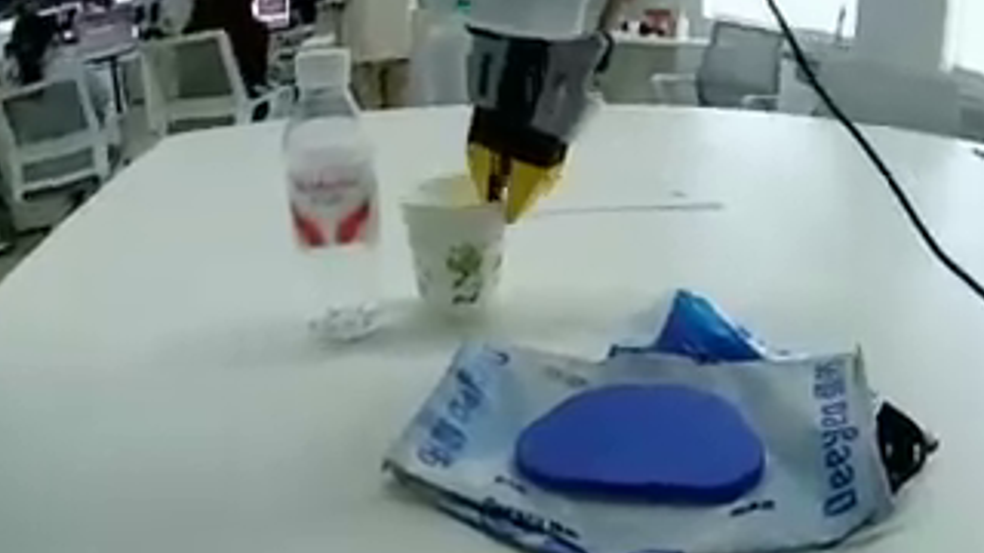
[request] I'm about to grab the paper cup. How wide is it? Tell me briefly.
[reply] Approximately 2.2 inches.
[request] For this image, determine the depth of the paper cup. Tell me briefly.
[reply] Somewhere near 14.9 inches.
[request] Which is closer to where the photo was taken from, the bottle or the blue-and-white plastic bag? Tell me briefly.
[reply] The blue-and-white plastic bag is closer.
